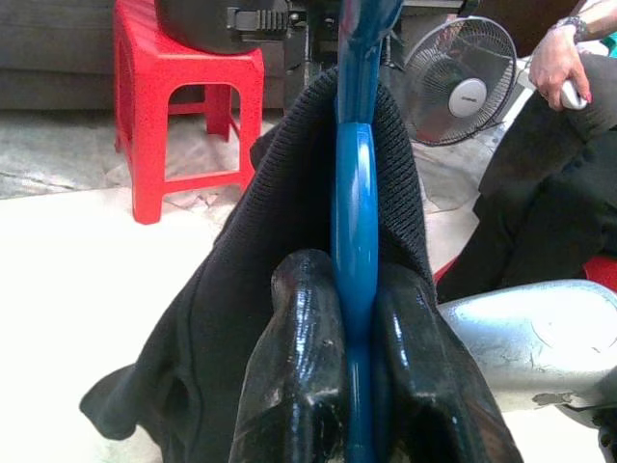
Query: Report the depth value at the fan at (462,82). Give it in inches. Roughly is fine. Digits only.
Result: 51
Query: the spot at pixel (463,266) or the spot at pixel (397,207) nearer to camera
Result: spot at pixel (397,207)
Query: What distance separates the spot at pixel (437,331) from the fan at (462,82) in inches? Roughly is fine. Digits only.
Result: 56
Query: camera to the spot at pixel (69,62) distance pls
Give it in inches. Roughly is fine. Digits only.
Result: 36
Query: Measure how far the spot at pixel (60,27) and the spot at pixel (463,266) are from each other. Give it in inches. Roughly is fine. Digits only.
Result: 44
